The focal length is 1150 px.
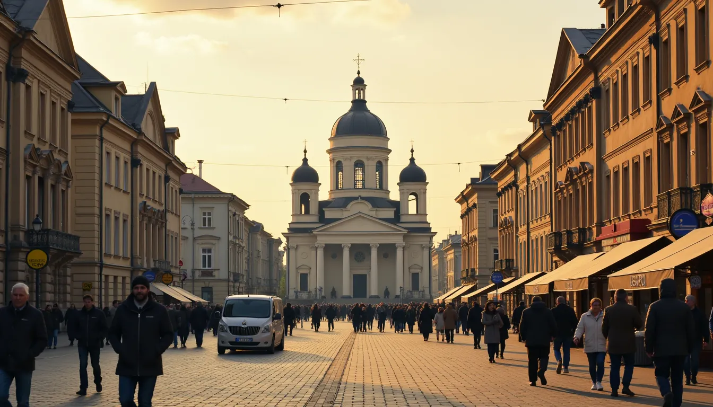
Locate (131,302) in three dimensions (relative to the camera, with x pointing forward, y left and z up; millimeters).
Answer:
(11219, 2201, -972)

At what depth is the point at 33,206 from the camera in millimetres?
38781

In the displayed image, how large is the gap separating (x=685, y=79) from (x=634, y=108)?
6072 mm

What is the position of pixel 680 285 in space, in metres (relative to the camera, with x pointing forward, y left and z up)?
(26.33, -7.44, -1.88)

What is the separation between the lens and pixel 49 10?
131 feet

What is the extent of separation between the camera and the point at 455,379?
2131cm

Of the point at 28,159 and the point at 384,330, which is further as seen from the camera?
the point at 384,330

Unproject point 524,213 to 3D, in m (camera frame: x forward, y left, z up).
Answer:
(63.88, -9.34, -0.55)

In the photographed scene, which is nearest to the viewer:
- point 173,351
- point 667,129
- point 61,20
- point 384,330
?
point 667,129

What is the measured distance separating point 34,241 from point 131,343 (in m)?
27.7

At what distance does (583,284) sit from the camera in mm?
27094

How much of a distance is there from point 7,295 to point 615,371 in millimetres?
23705

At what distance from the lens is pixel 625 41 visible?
33344mm

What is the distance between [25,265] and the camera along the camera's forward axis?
3706 centimetres

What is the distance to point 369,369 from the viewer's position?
24.8 metres

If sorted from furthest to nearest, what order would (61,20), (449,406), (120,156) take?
(120,156), (61,20), (449,406)

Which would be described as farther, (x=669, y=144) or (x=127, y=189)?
(x=127, y=189)

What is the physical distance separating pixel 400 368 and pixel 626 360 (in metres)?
8.43

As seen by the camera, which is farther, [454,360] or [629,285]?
[454,360]

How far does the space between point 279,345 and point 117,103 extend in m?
22.8

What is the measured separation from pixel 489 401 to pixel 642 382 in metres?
4.73

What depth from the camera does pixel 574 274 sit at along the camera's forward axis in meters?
30.2

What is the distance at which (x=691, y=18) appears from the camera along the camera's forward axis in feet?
85.7
